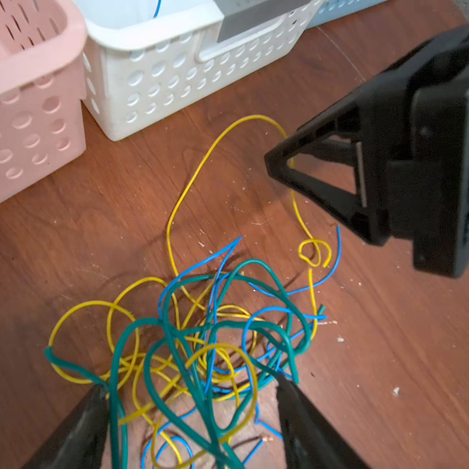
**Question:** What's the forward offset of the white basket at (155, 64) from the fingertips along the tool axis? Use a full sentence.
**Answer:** Moving straight along its axis, the tool tip reaches the level of the white basket at (155, 64) after 9.9 cm.

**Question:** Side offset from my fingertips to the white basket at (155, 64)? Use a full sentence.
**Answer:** To line the gripper up with the white basket at (155, 64), it needs to move 2.1 cm to the left.

